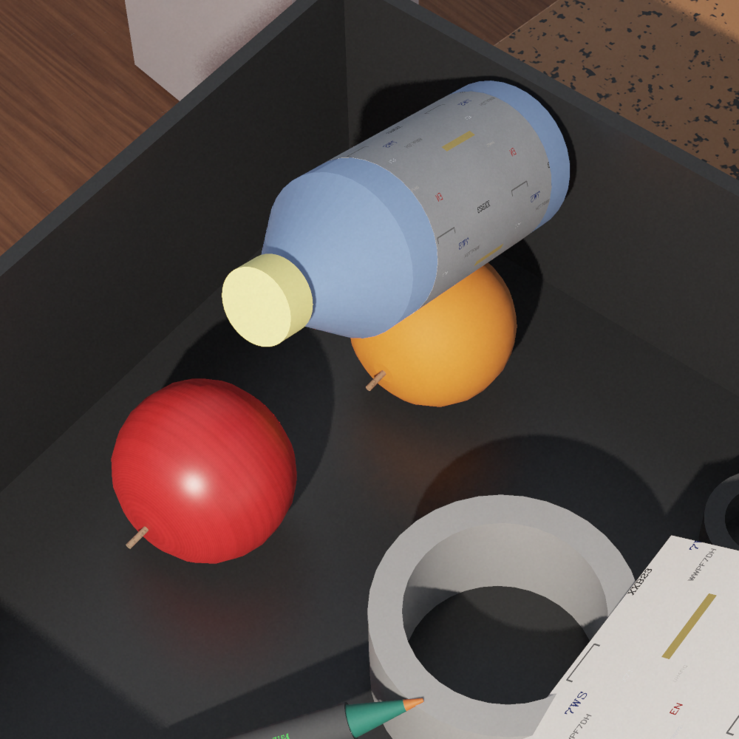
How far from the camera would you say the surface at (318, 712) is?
28.5 inches or so.
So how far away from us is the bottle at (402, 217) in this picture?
I'd estimate 28.3 inches.
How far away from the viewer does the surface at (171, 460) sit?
It's roughly 29.9 inches from the lens.
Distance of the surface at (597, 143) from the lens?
About 31.6 inches.
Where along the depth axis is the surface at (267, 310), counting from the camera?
It's about 27.5 inches away.
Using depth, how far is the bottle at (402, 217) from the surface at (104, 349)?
Estimated: 7.1 inches.
